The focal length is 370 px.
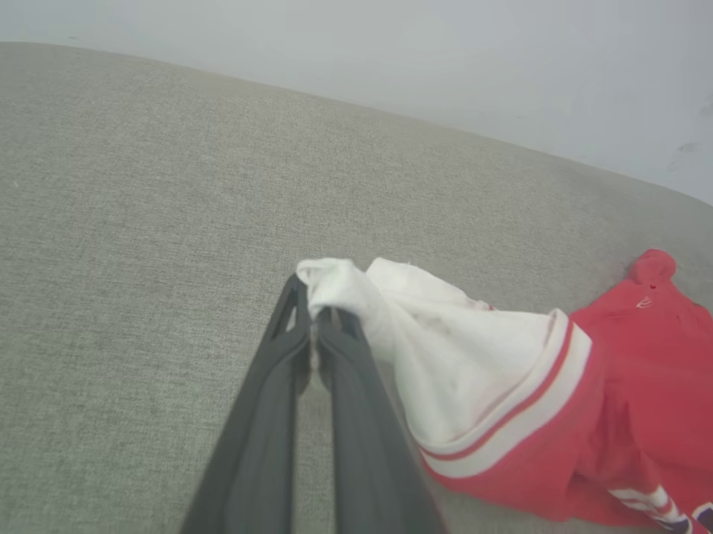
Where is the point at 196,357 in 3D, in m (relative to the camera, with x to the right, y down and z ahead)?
(-0.083, 0.047, 0.184)

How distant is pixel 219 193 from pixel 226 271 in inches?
2.80

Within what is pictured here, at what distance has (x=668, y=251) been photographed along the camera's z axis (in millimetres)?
396

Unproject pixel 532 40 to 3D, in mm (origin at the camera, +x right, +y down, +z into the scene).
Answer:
(276, -355, 566)

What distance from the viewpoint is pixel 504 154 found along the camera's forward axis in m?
0.452

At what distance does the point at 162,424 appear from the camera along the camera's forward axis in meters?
0.165

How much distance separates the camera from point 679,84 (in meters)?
0.632

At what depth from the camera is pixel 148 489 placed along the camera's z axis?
0.151 meters

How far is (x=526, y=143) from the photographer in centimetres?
70.3

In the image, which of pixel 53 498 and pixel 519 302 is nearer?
pixel 53 498

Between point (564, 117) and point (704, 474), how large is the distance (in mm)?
628

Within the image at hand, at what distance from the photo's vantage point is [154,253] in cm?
21.2

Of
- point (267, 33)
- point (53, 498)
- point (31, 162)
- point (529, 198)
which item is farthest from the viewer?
point (267, 33)

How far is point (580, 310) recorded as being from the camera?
0.931ft

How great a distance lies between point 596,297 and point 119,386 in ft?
1.113

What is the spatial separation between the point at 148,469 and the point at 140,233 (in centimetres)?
13.5

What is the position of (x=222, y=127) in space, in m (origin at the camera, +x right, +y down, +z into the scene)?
(-0.121, -0.126, 0.316)

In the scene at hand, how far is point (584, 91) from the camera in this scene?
0.634 metres

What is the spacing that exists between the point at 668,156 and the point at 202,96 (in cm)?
87.3

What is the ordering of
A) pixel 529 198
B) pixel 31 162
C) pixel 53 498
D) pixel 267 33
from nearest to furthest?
pixel 53 498 < pixel 31 162 < pixel 529 198 < pixel 267 33

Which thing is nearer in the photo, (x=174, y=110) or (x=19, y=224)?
(x=19, y=224)

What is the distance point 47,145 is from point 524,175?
0.452m

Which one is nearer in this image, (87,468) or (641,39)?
(87,468)
